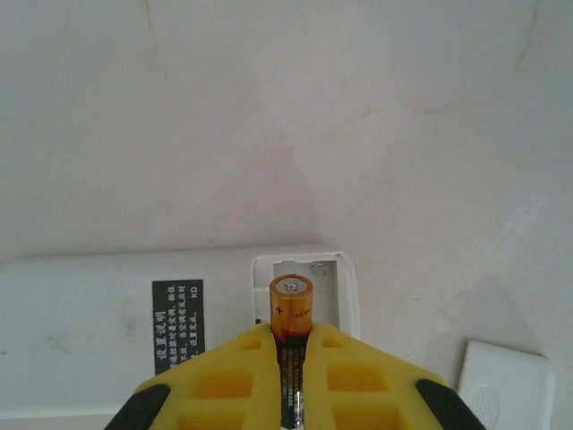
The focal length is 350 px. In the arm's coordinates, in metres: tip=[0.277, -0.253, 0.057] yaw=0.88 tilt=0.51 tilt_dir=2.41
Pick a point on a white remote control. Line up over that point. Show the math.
White remote control: pixel (81, 331)
Going straight down, the gripper lands at: (292, 345)
Error right in the picture ≈ -0.071 m
Error up in the picture ≈ -0.002 m
Picture right, in the arm's axes = (cos(yaw), sin(yaw)) = (cos(0.88), sin(0.88)) = (0.637, 0.771)
Picture up, in the arm's axes = (-sin(yaw), cos(yaw)) = (-0.771, 0.637)
Move = error right * picture right + error up * picture up = -0.071 * (0.637, 0.771) + (-0.002) * (-0.771, 0.637) = (-0.044, -0.056) m
New position = tip + move = (0.277, -0.253) + (-0.044, -0.056) = (0.233, -0.309) m
Distance to move = sqrt((-0.044)^2 + (-0.056)^2) = 0.071 m
Lined up to begin with (within 0.02 m)? 0.071 >= 0.02, so no
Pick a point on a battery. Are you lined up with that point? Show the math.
Battery: pixel (291, 306)
Going straight down, the gripper lands at: (292, 345)
Error right in the picture ≈ -0.001 m
Error up in the picture ≈ 0.012 m
Picture right, in the arm's axes = (cos(yaw), sin(yaw)) = (cos(0.88), sin(0.88)) = (0.637, 0.771)
Picture up, in the arm's axes = (-sin(yaw), cos(yaw)) = (-0.771, 0.637)
Move = error right * picture right + error up * picture up = -0.001 * (0.637, 0.771) + 0.012 * (-0.771, 0.637) = (-0.010, 0.007) m
New position = tip + move = (0.277, -0.253) + (-0.010, 0.007) = (0.267, -0.246) m
Distance to move = sqrt((-0.010)^2 + 0.007^2) = 0.012 m
Lined up (within 0.02 m)? 0.012 < 0.02, so yes
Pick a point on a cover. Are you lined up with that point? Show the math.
Cover: pixel (506, 391)
Going straight down, the gripper lands at: (292, 345)
Error right in the picture ≈ 0.080 m
Error up in the picture ≈ -0.031 m
Picture right, in the arm's axes = (cos(yaw), sin(yaw)) = (cos(0.88), sin(0.88)) = (0.637, 0.771)
Picture up, in the arm's axes = (-sin(yaw), cos(yaw)) = (-0.771, 0.637)
Move = error right * picture right + error up * picture up = 0.080 * (0.637, 0.771) + (-0.031) * (-0.771, 0.637) = (0.075, 0.042) m
New position = tip + move = (0.277, -0.253) + (0.075, 0.042) = (0.352, -0.211) m
Distance to move = sqrt(0.075^2 + 0.042^2) = 0.086 m
Lined up (within 0.02 m)? 0.086 >= 0.02, so no
